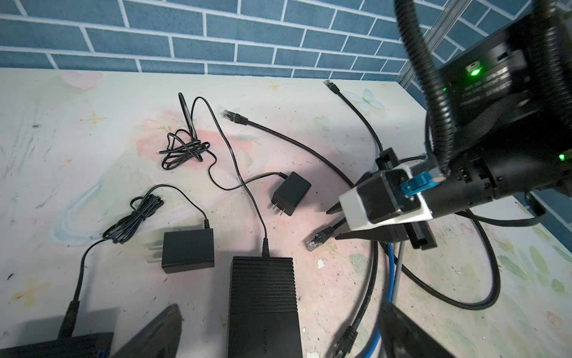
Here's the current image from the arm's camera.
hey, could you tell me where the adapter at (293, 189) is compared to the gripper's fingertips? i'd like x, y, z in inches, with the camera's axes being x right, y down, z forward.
(0.8, -2.3, 7.3)
